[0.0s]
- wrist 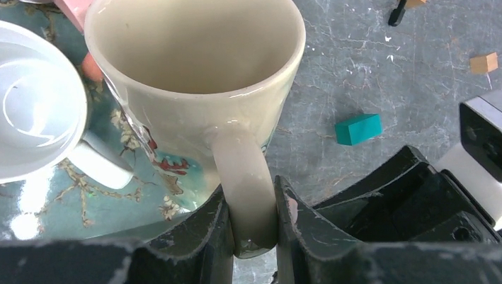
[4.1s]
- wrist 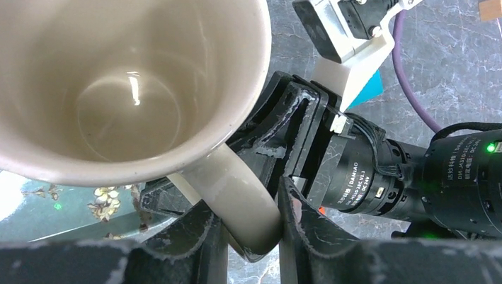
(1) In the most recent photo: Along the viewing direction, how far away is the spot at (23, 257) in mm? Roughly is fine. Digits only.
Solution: 34
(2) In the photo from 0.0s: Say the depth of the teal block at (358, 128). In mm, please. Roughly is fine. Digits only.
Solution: 355
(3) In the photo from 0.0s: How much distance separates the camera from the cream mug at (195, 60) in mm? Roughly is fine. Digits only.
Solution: 187
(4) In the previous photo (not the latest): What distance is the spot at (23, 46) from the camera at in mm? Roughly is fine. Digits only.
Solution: 216
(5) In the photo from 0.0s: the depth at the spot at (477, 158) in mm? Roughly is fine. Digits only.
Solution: 182
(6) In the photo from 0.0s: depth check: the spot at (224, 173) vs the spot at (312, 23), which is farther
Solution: spot at (312, 23)
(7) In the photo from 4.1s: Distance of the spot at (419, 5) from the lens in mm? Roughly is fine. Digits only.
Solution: 341
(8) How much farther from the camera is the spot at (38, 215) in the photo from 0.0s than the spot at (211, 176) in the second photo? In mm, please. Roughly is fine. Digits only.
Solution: 146
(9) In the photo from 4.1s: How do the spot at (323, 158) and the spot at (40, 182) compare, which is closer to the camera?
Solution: spot at (323, 158)
